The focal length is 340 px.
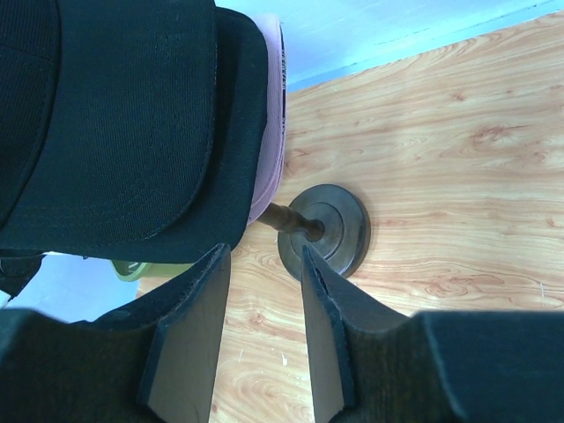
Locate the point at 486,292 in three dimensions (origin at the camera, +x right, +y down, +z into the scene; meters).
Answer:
(0.229, 0.092, 0.377)

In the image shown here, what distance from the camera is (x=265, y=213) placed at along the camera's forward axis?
42.2 centimetres

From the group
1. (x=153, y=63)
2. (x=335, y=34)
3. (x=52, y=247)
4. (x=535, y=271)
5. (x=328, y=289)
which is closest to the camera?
(x=328, y=289)

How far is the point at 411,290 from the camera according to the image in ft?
1.403

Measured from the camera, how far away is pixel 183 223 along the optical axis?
7.26 inches

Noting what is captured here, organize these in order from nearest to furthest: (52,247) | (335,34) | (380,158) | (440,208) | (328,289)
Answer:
(328,289) < (52,247) < (440,208) < (380,158) < (335,34)

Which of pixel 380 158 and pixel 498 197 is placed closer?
pixel 498 197

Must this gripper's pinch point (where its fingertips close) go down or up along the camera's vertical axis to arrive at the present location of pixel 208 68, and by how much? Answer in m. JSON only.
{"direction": "up", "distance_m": 0.084}

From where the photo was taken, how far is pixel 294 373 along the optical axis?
50.0cm

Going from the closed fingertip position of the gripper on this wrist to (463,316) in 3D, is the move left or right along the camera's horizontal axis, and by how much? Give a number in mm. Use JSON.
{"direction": "right", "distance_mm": 25}

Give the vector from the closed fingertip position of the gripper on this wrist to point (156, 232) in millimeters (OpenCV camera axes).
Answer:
(-58, -8, 30)

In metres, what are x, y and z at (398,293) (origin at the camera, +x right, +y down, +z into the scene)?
(0.153, 0.107, 0.437)

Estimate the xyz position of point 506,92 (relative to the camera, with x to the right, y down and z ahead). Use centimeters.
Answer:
(28.0, -14.4, 41.8)

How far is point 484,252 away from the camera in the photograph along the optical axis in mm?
387

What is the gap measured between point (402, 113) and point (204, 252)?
410 mm

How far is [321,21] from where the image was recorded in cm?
52.2

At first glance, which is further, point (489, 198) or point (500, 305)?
point (489, 198)

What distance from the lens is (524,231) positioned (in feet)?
1.208

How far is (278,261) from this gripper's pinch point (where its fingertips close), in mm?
435

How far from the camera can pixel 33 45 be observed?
15.1 cm

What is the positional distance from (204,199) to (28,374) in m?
0.144

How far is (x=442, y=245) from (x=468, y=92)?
0.675 ft

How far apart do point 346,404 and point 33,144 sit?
0.555 feet

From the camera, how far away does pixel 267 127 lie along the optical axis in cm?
18.5

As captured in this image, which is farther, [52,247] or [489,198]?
[489,198]

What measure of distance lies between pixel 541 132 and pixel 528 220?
4.06 inches

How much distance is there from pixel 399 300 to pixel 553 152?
0.788 feet
